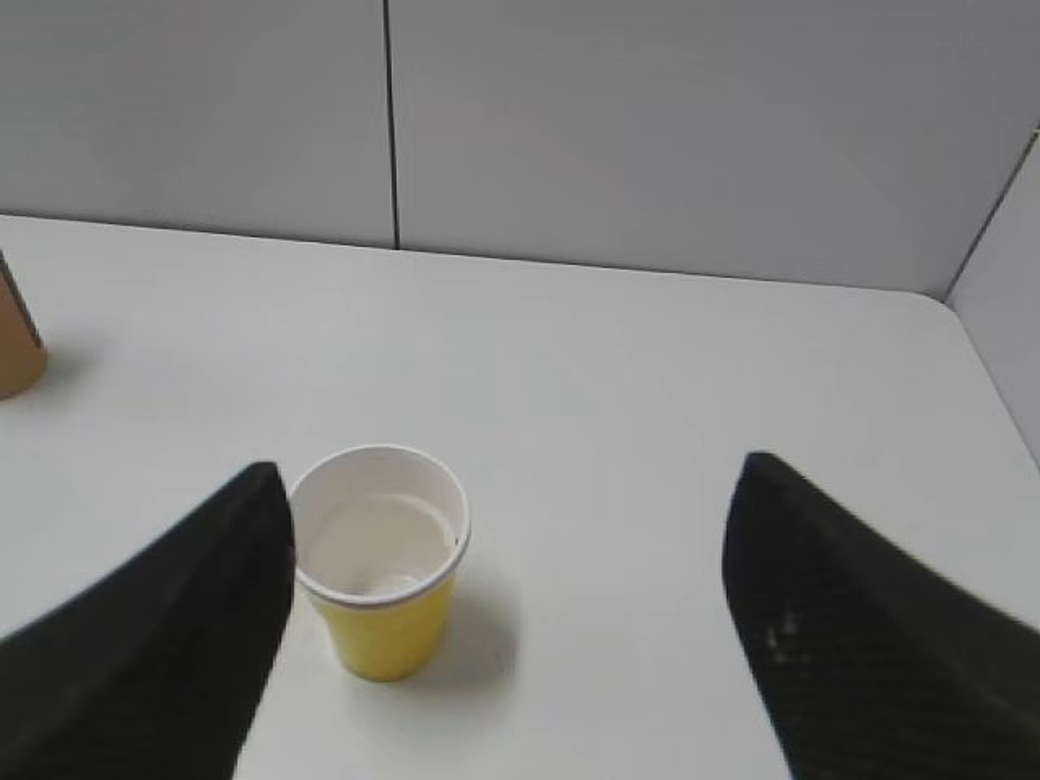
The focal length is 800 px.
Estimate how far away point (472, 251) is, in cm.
55.9
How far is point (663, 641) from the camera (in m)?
0.35
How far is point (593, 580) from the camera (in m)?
0.37
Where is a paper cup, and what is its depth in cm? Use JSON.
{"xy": [381, 512], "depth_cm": 34.2}
